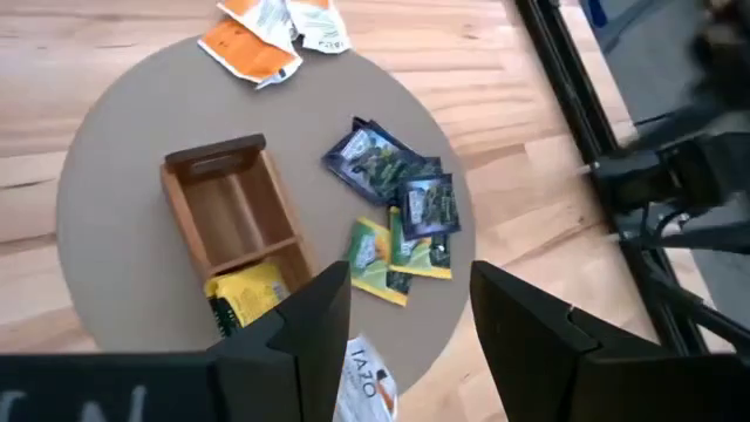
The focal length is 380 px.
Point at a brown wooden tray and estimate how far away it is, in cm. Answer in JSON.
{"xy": [231, 219], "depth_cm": 31.2}
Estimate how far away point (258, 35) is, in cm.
36.6
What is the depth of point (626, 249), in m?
0.55
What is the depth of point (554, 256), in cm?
48.8
